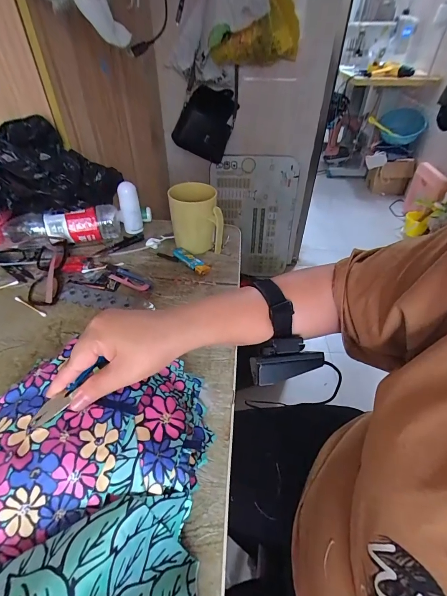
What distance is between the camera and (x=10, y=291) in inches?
18.86

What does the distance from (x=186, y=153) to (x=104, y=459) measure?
1218 mm

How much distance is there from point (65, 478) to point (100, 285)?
319mm

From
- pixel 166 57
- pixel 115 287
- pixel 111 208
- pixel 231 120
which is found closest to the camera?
pixel 115 287

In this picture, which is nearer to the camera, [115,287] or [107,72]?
[115,287]

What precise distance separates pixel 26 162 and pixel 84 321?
0.27 meters

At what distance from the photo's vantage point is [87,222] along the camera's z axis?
21.74 inches

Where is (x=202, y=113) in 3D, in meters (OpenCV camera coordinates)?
(-0.075, -0.658, 1.077)

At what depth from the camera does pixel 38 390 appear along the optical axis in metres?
0.28

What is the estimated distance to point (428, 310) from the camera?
20.7 cm

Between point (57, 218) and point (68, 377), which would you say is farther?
point (57, 218)

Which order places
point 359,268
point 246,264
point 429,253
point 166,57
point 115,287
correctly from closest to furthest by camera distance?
1. point 429,253
2. point 359,268
3. point 115,287
4. point 166,57
5. point 246,264

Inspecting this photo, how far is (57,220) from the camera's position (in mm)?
535

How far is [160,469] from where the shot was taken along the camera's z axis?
24.0 cm

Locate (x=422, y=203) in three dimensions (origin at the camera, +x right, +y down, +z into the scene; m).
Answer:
(1.287, -0.612, 1.957)

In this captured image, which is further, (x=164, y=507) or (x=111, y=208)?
(x=111, y=208)

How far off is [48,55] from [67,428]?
0.58 metres

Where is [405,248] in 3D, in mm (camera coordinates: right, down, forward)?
(152, -41, 253)

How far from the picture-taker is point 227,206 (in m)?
1.43

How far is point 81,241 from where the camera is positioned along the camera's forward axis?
0.57 metres

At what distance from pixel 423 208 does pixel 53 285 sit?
224.1 cm

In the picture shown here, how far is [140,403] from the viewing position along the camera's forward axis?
0.27 metres

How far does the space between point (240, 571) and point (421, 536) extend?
55.2 cm
